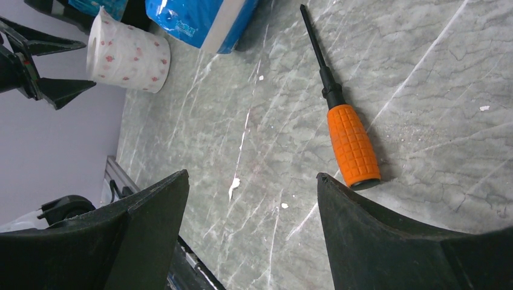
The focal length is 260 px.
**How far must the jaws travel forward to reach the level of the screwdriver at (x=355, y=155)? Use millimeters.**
About 29 millimeters along the axis.

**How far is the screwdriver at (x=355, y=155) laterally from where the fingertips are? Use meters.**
From here, 0.071 meters right.

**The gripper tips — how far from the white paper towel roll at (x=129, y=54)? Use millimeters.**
About 392 millimeters.

